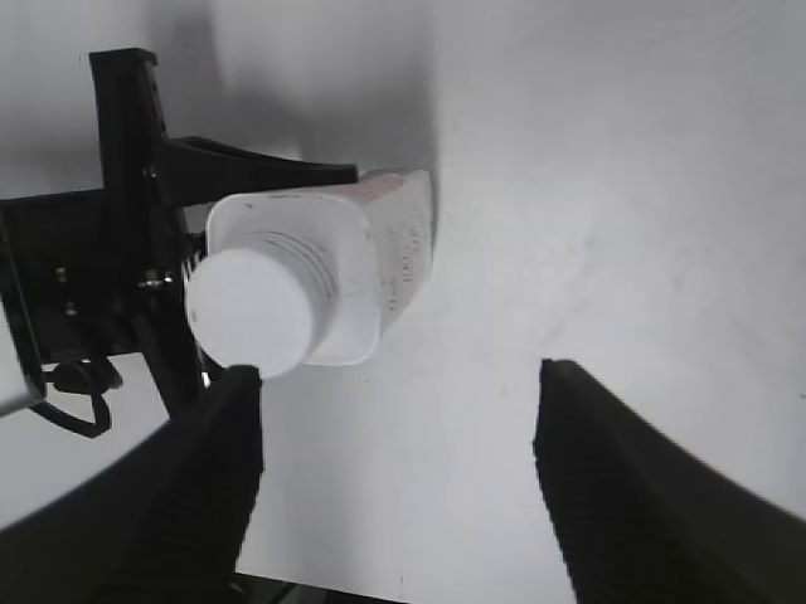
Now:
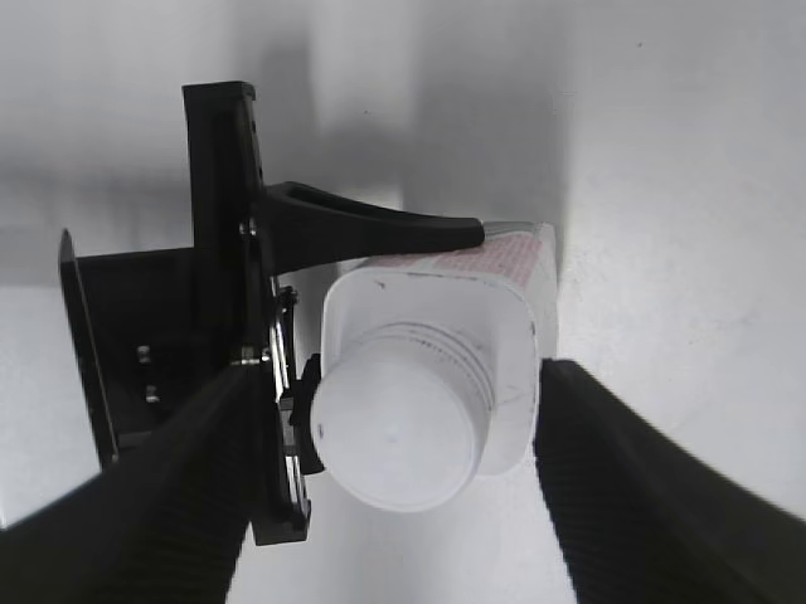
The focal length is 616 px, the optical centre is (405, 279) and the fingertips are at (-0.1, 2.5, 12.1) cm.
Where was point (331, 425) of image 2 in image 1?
[203, 311]
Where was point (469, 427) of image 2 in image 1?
[306, 303]
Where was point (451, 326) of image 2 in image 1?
[300, 234]
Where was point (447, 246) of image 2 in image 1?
[321, 182]
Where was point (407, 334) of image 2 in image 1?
[261, 237]
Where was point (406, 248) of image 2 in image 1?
[285, 184]
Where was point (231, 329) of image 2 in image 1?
[137, 257]
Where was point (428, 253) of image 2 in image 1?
[303, 187]
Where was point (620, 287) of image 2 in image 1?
[486, 222]
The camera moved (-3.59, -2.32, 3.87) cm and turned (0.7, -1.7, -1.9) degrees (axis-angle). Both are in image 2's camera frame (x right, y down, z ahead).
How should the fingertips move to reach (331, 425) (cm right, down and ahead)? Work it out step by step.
Same point in image 1: (203, 311)
Lens distortion: small
With the camera's turn undone = (203, 311) rotated by (-0.7, 1.7, 1.9) degrees = (222, 312)
Disparity in y = 312 − 425 = -113 px
Pixels from centre = 312 − 279 = 33 px
Depth = (focal length × move down − pixels from centre × move ahead) ÷ disparity = (616 × (-2.32) − 33 × 3.87) ÷ (-113) = (-1429.12 − 127.71) ÷ (-113) = -1556.83 ÷ (-113) = 13.8 cm
Right of the camera = (x − centre x) × depth ÷ focal length = (331 − 405) × 13.8 ÷ 616 = -1.7 cm
Down from the camera = (y − centre y) × depth ÷ focal length = (425 − 279) × 13.8 ÷ 616 = 3.3 cm
Offset = (right, down, depth) − fingertips = (-1.7, 3.3, 13.8) − (-0.1, 2.5, 12.1) = (-1.6, 0.8, 1.7) cm
Between the fingers? maybe
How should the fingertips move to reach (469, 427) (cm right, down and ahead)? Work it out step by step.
Same point in image 1: (306, 303)
Lens distortion: small
With the camera's turn undone = (306, 303) rotated by (-0.7, 1.7, 1.9) degrees = (324, 307)
Disparity in x = 324 − 469 = -145 px
Pixels from centre = 324 − 405 = -81 px
Depth = (focal length × move right − pixels from centre × move ahead) ÷ disparity = (616 × (-3.59) − (-81) × 3.87) ÷ (-145) = (-2211.44 − (-313.47)) ÷ (-145) = -1897.97 ÷ (-145) = 13.1 cm
Right of the camera = (x − centre x) × depth ÷ focal length = (469 − 405) × 13.1 ÷ 616 = 1.4 cm
Down from the camera = (y − centre y) × depth ÷ focal length = (427 − 279) × 13.1 ÷ 616 = 3.1 cm
Offset = (right, down, depth) − fingertips = (1.4, 3.1, 13.1) − (-0.1, 2.5, 12.1) = (1.5, 0.6, 1.0) cm
Between the fingers? maybe
